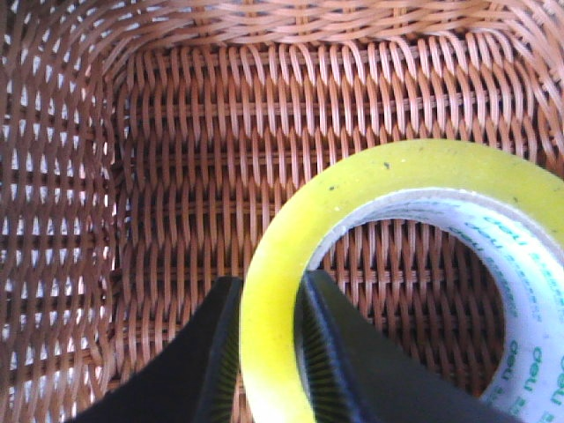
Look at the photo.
[request] From this vantage point, how far off is the surface at (330, 363)?
(A) 52 millimetres
(B) 77 millimetres
[reply] (B)
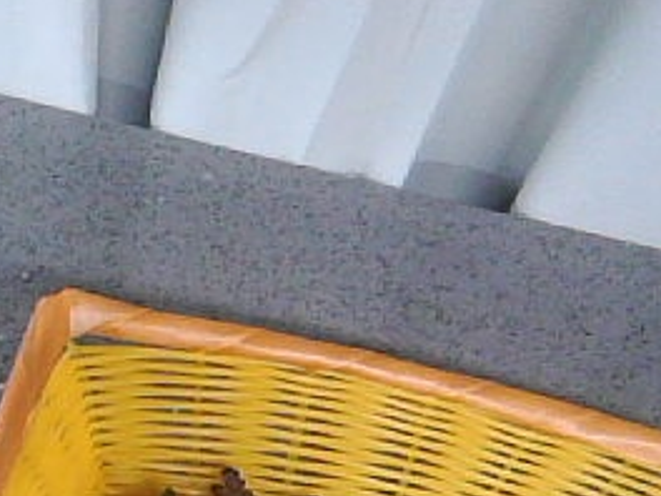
[request] From this vantage point, how far off is the surface at (231, 399)?
(A) 988 millimetres
(B) 4466 millimetres
(C) 2101 millimetres
(D) 465 millimetres
[reply] (D)
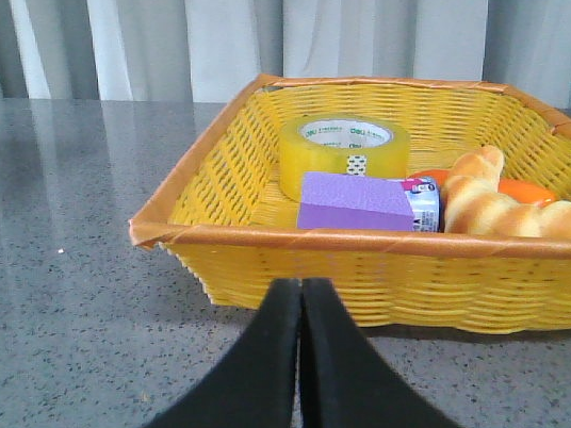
[request] From this vantage point, how far off is the surface at (536, 80)?
(A) 705 millimetres
(B) 2906 millimetres
(C) 1432 millimetres
[reply] (A)
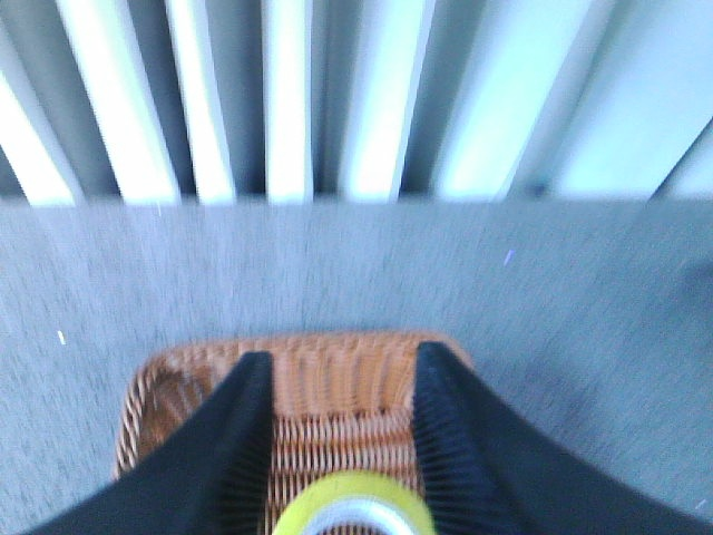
[request] From this vantage point, how far off is the surface at (672, 388)?
(A) 1032 millimetres
(B) 479 millimetres
[reply] (B)
